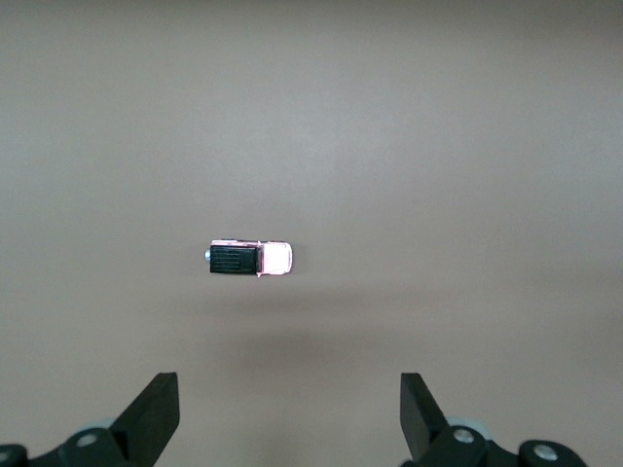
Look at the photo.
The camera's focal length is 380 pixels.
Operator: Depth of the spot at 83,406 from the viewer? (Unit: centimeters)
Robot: 63.0 cm
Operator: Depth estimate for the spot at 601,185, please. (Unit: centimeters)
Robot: 61.1 cm
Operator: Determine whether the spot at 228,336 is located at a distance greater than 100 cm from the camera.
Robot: no
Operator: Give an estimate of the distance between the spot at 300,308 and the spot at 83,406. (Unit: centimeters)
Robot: 40.2 cm
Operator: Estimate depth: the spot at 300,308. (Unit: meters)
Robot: 0.622 m
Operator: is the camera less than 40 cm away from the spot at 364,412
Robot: no
